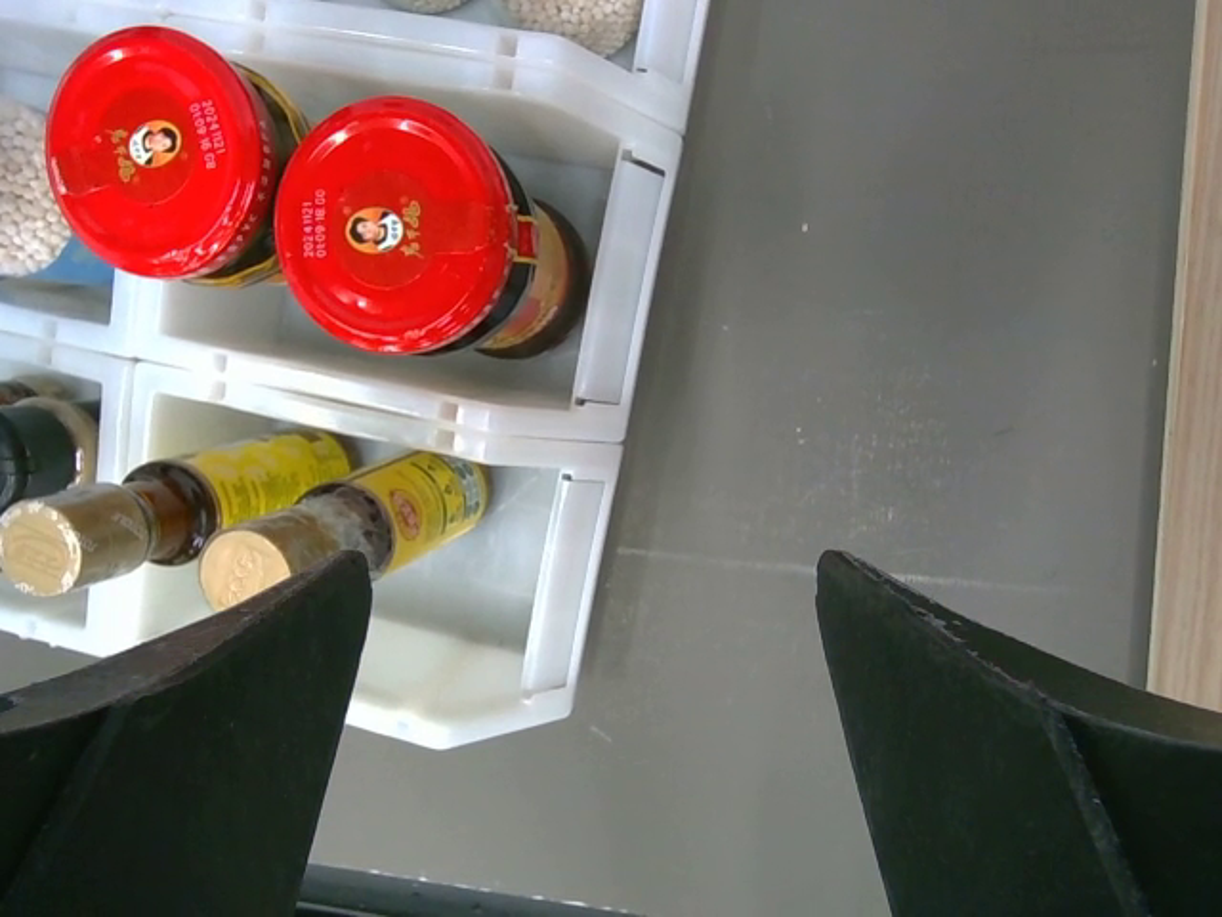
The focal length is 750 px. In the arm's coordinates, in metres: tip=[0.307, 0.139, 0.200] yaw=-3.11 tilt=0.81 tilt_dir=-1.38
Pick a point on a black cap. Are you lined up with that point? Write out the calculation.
Black cap: pixel (35, 444)
Spot straight below the gripper: (663, 478)
Error right in the picture ≈ -0.215 m
Error up in the picture ≈ 0.017 m
Picture right, in the arm's axes = (cos(yaw), sin(yaw)) = (cos(-3.11), sin(-3.11)) = (-1.000, -0.032)
Picture up, in the arm's axes = (-sin(yaw), cos(yaw)) = (0.032, -1.000)
Move = error right × picture right + error up × picture up = -0.215 × (-1.000, -0.032) + 0.017 × (0.032, -1.000) = (0.216, -0.010) m
Goal = tip + move = (0.307, 0.139) + (0.216, -0.010) = (0.523, 0.129) m
Length of the move = √(0.216² + (-0.010)²) = 0.216 m
Lined up (within 0.02 m)? 0.216 ≥ 0.02, so no
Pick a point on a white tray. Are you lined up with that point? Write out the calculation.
White tray: pixel (579, 148)
Spot straight below the gripper: (663, 478)
Error right in the picture ≈ -0.032 m
Error up in the picture ≈ 0.131 m
Picture right, in the arm's axes = (cos(yaw), sin(yaw)) = (cos(-3.11), sin(-3.11)) = (-1.000, -0.032)
Picture up, in the arm's axes = (-sin(yaw), cos(yaw)) = (0.032, -1.000)
Move = error right × picture right + error up × picture up = -0.032 × (-1.000, -0.032) + 0.131 × (0.032, -1.000) = (0.036, -0.130) m
Goal = tip + move = (0.307, 0.139) + (0.036, -0.130) = (0.343, 0.009) m
Length of the move = √(0.036² + (-0.130)²) = 0.135 m
Lined up (within 0.02 m)? 0.135 ≥ 0.02, so no
